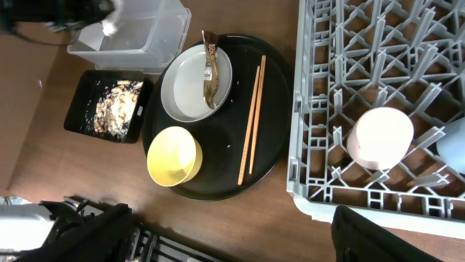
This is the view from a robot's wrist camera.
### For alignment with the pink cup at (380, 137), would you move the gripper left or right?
Right for the pink cup at (380, 137).

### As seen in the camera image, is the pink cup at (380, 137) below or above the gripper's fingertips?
The pink cup at (380, 137) appears above the gripper's fingertips in the camera image.

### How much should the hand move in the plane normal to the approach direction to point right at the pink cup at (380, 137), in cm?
You'd move 17.3cm right and 4.9cm down.

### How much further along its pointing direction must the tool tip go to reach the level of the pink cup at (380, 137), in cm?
Around 17.4cm forward.

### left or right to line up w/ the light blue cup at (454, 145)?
Looks like right.

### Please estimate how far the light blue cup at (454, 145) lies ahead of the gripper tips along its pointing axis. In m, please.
The light blue cup at (454, 145): 0.175m.

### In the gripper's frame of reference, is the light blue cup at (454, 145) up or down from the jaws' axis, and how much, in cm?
Shift 6.1cm down.

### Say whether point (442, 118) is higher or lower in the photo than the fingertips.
Point (442, 118) is higher in the photo.

